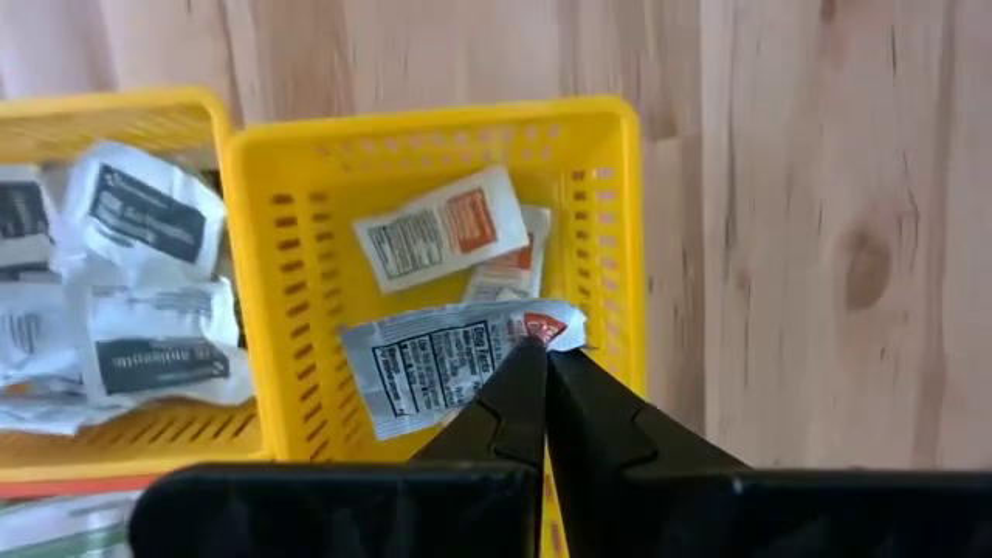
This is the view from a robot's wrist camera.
<question>Does the part of the yellow basket at pixel (326, 172) lie within pixel columns 0 to width / 2?</question>
<answer>yes</answer>
<question>If the yellow basket at pixel (326, 172) were shoved to the left across the picture, would it head toward the edge or the middle?</question>
<answer>the edge</answer>
